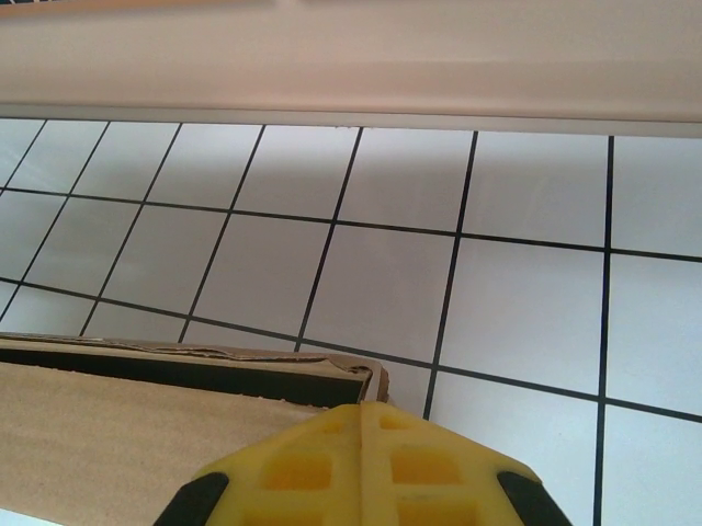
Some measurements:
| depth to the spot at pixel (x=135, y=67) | 44.5 centimetres |
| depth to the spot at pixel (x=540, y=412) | 26.2 centimetres |
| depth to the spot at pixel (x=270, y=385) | 15.5 centimetres |
